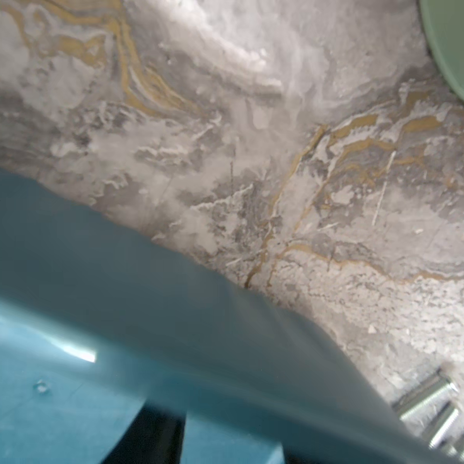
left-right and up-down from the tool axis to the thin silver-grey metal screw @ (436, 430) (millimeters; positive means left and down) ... (-103, 58)
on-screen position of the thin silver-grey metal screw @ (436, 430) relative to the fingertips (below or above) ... below
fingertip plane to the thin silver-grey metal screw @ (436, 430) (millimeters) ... 15
